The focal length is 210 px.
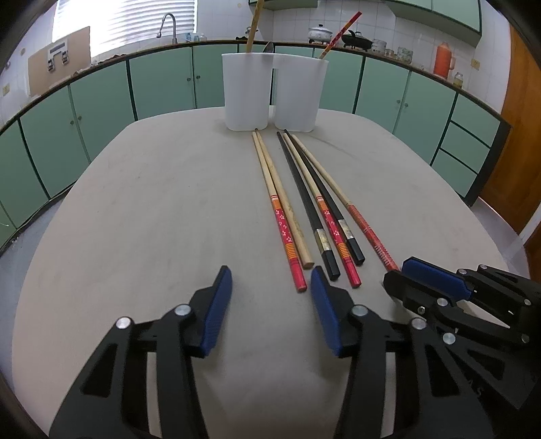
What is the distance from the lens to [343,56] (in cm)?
118.5

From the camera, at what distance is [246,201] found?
177mm

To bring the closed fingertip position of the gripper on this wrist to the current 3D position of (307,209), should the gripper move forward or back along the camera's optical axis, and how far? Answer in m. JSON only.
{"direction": "forward", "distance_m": 0.038}

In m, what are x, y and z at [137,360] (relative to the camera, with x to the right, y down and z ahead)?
(-0.051, 0.053, 0.053)

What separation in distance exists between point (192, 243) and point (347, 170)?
18.3 cm

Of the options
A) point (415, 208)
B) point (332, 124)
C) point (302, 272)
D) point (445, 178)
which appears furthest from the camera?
point (445, 178)

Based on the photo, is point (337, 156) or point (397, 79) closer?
point (337, 156)

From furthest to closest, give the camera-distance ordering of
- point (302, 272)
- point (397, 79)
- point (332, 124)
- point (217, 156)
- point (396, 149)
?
1. point (397, 79)
2. point (332, 124)
3. point (396, 149)
4. point (217, 156)
5. point (302, 272)

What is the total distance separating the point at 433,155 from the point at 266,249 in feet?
5.333

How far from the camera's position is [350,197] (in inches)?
7.45

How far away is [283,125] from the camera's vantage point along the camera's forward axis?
296 mm

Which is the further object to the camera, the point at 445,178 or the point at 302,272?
the point at 445,178

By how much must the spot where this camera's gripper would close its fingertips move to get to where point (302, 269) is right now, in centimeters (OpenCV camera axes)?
(2.0, -0.4, 0.1)

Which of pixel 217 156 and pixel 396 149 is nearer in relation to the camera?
pixel 217 156

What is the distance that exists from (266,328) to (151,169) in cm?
21.4

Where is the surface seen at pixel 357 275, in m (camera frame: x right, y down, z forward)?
(0.056, 0.035, 0.126)

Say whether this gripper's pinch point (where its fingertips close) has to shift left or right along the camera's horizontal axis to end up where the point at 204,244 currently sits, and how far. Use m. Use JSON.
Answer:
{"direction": "left", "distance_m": 0.047}

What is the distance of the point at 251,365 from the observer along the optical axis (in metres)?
0.088

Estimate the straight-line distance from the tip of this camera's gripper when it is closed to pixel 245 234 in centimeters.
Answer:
3.8

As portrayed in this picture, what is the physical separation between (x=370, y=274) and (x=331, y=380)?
0.077 meters

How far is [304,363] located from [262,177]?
6.52 inches

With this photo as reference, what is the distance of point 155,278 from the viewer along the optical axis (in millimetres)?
119

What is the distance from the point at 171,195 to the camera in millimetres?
178

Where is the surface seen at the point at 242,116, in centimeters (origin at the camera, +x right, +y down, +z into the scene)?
(-4.3, -15.3, 27.4)

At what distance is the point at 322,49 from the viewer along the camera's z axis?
1.249m

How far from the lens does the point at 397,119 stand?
1204mm

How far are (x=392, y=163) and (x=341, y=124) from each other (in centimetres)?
14.3
